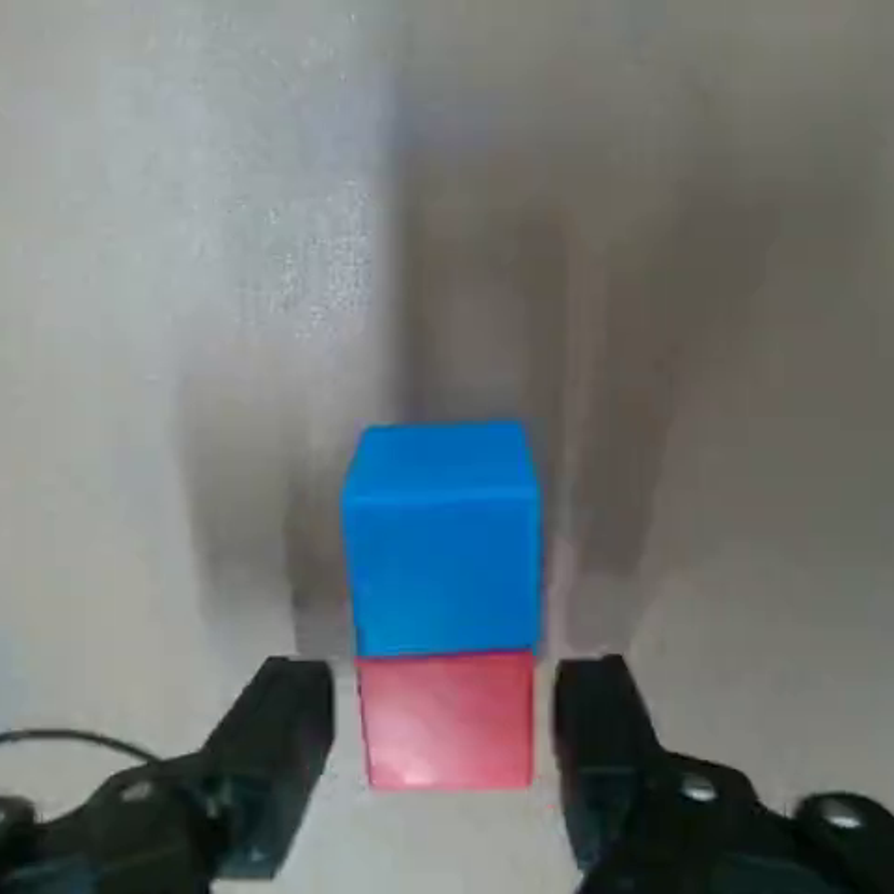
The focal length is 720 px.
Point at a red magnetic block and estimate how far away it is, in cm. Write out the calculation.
Position in the image: (446, 717)
Endpoints: (362, 725), (533, 719)
Size in the image = √((533 − 362)² + (725 − 719)²) = 171 px
Physical size ≈ 3.2 cm
Distance from the camera = focal length × physical size / size in the image = 720 × 3.2 / 171 = 13.5 cm
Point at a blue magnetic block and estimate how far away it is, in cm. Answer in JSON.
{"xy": [442, 537], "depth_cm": 12.3}
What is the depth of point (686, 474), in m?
0.162
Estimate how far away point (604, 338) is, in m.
0.150
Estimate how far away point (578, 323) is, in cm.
14.8
